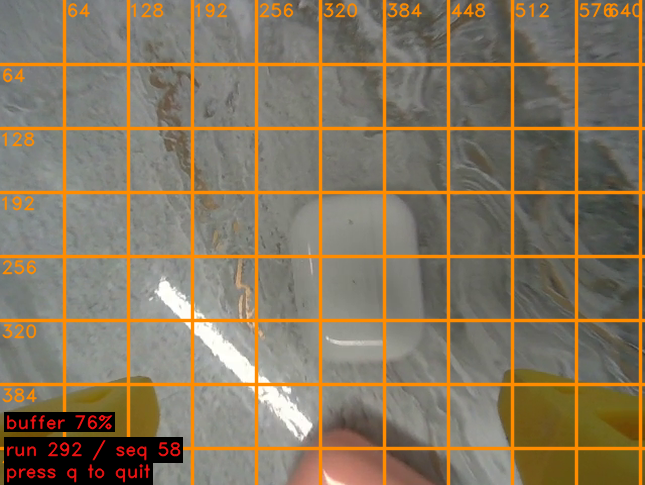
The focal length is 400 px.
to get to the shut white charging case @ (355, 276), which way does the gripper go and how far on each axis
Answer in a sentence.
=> I can touch the shut white charging case @ (355, 276) with my fingertips by moving 1.0 cm right, 0.5 cm up and 4.7 cm forward.
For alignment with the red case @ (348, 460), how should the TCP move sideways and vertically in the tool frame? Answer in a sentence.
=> You point straight at the red case @ (348, 460) after moving 0.8 cm right and 5.8 cm down.
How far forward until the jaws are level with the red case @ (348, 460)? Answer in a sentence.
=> Measured along the approach axis, the fingertips are short of the red case @ (348, 460) by 2.4 cm.
